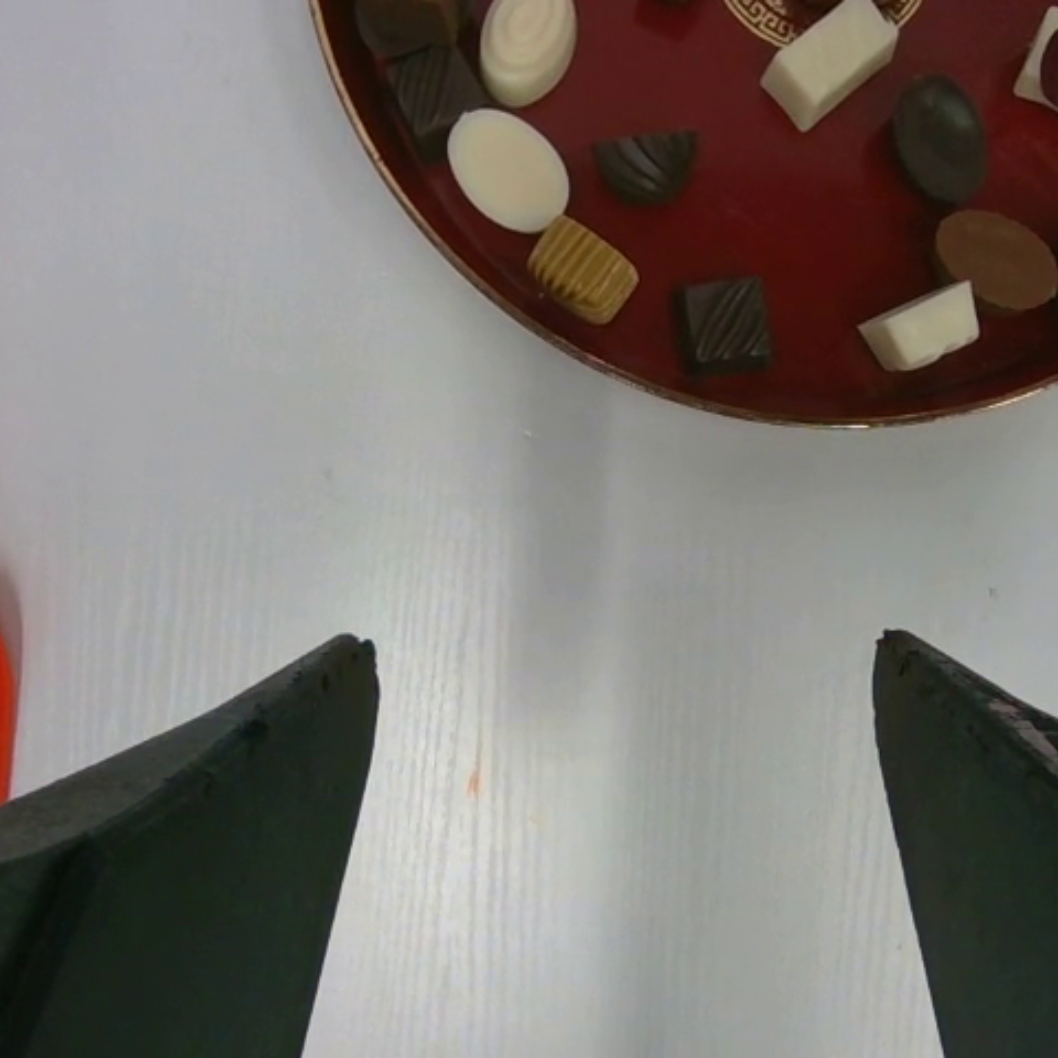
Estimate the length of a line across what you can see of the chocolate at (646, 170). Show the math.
Actual size ~ 2.6 cm
Opposite edges: (601, 176), (692, 164)
Size in pixels = sqrt((692 - 601)**2 + (176 - 164)**2) = 92 px
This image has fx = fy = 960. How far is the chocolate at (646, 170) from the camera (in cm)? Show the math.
Distance from the camera = focal length * actual size / size in pixels = 960 * 2.6 / 92 = 27.1 cm
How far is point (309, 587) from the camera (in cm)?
28.5
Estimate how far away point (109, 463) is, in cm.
28.5
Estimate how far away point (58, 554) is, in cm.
28.4
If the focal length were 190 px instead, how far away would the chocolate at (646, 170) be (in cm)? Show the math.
Distance from the camera = focal length * actual size / size in pixels = 190 * 2.6 / 92 = 5.4 cm
